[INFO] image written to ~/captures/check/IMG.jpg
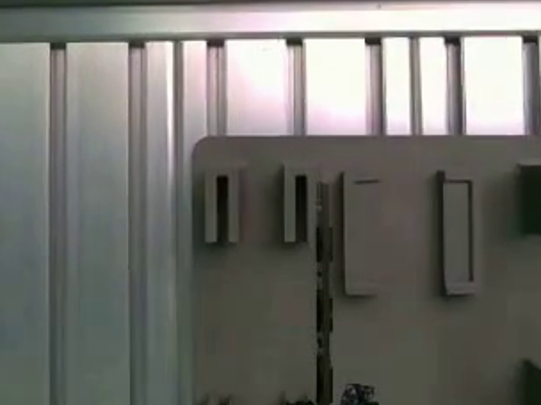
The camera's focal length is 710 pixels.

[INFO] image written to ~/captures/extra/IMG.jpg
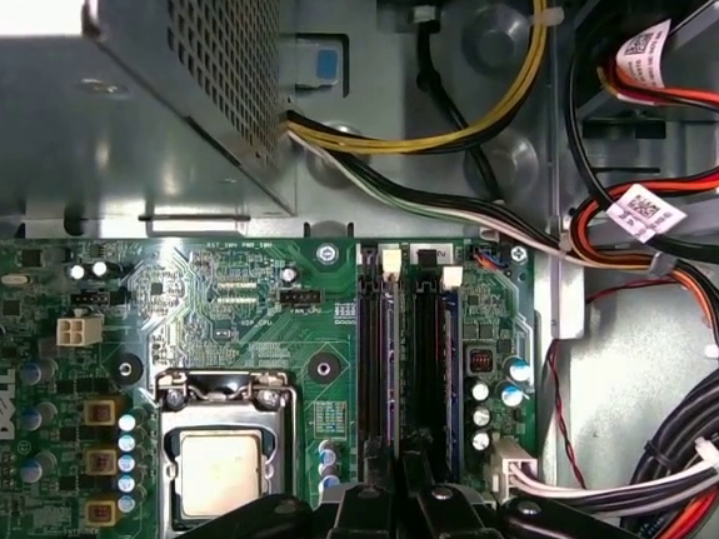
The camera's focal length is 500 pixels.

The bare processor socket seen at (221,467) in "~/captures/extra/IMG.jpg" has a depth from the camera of 18 cm.
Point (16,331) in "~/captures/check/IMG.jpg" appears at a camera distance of 35 cm.
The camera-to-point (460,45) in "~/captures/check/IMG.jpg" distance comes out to 35 cm.
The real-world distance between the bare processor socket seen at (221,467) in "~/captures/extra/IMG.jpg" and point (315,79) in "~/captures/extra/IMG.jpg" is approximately 15 cm.
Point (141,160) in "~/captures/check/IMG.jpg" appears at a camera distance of 35 cm.
